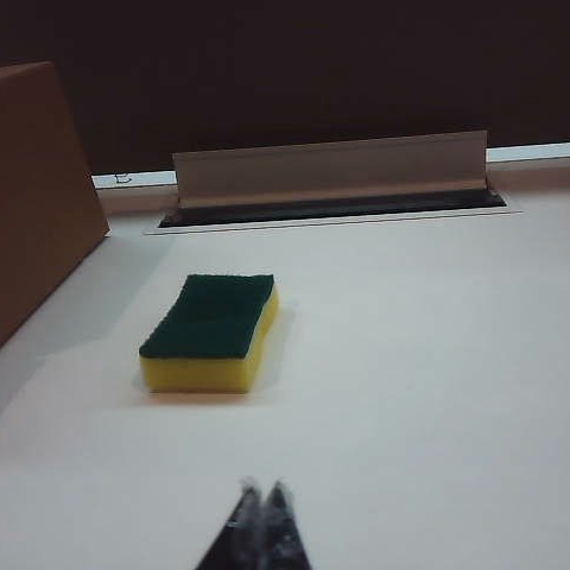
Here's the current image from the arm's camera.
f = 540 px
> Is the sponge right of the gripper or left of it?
left
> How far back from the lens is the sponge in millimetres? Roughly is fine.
357mm
